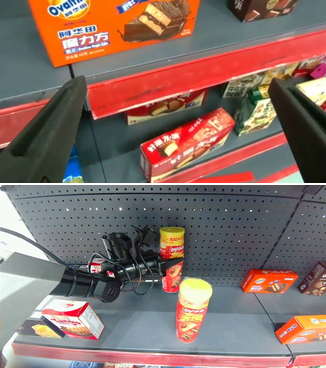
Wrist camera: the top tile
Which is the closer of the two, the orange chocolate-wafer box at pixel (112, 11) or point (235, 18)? The orange chocolate-wafer box at pixel (112, 11), I think.
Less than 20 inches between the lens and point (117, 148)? nope
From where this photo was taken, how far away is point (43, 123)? It's 87 millimetres away.
